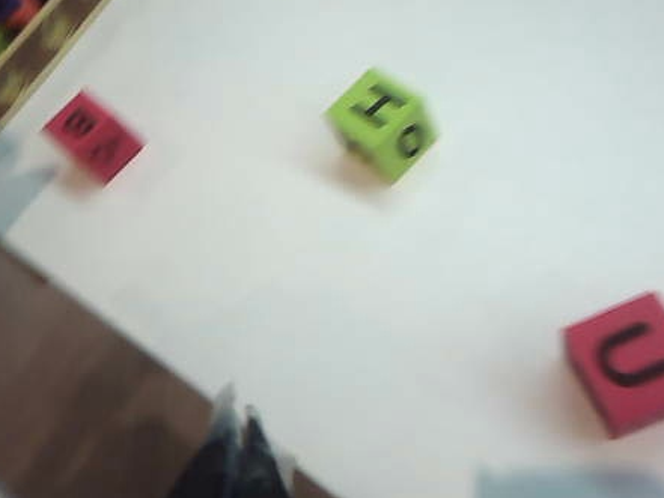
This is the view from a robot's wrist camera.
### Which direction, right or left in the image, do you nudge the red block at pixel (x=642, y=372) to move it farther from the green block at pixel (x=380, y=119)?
right

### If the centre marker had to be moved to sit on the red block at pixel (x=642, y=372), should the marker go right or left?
right

